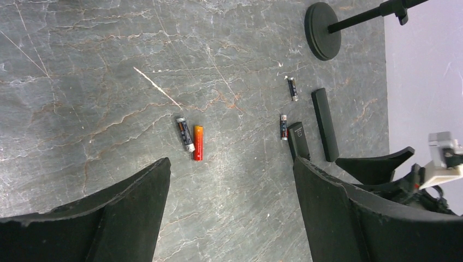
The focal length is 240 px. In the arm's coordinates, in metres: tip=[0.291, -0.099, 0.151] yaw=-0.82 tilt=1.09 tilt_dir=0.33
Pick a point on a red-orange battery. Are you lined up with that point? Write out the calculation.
Red-orange battery: pixel (198, 128)
Spot straight below the gripper: (153, 155)
Offset right in the picture ≈ 0.052 m
Offset up in the picture ≈ 0.032 m
Picture right, in the arm's axes = (cos(yaw), sin(yaw)) = (cos(-0.82), sin(-0.82)) = (0.682, -0.731)
Picture up, in the arm's axes = (-sin(yaw), cos(yaw)) = (0.731, 0.682)
Move = offset right × picture right + offset up × picture up = 0.052 × (0.682, -0.731) + 0.032 × (0.731, 0.682) = (0.059, -0.016) m
New position = tip + move = (0.291, -0.099) + (0.059, -0.016) = (0.350, -0.115) m
Length of the move = √(0.059² + (-0.016)²) = 0.061 m
Lined up (within 0.02 m)? 0.061 ≥ 0.02, so no
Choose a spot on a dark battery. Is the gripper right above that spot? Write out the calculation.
Dark battery: pixel (180, 120)
Spot straight below the gripper: (153, 155)
Offset right in the picture ≈ 0.028 m
Offset up in the picture ≈ 0.041 m
Picture right, in the arm's axes = (cos(yaw), sin(yaw)) = (cos(-0.82), sin(-0.82)) = (0.682, -0.731)
Picture up, in the arm's axes = (-sin(yaw), cos(yaw)) = (0.731, 0.682)
Move = offset right × picture right + offset up × picture up = 0.028 × (0.682, -0.731) + 0.041 × (0.731, 0.682) = (0.049, 0.007) m
New position = tip + move = (0.291, -0.099) + (0.049, 0.007) = (0.340, -0.092) m
Length of the move = √(0.049² + 0.007²) = 0.049 m
Lined up (within 0.02 m)? 0.049 ≥ 0.02, so no
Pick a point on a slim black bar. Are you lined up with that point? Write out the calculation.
Slim black bar: pixel (372, 13)
Spot straight below the gripper: (153, 155)
Offset right in the picture ≈ 0.334 m
Offset up in the picture ≈ 0.237 m
Picture right, in the arm's axes = (cos(yaw), sin(yaw)) = (cos(-0.82), sin(-0.82)) = (0.682, -0.731)
Picture up, in the arm's axes = (-sin(yaw), cos(yaw)) = (0.731, 0.682)
Move = offset right × picture right + offset up × picture up = 0.334 × (0.682, -0.731) + 0.237 × (0.731, 0.682) = (0.401, -0.083) m
New position = tip + move = (0.291, -0.099) + (0.401, -0.083) = (0.692, -0.182) m
Length of the move = √(0.401² + (-0.083)²) = 0.409 m
Lined up (within 0.02 m)? 0.409 ≥ 0.02, so no
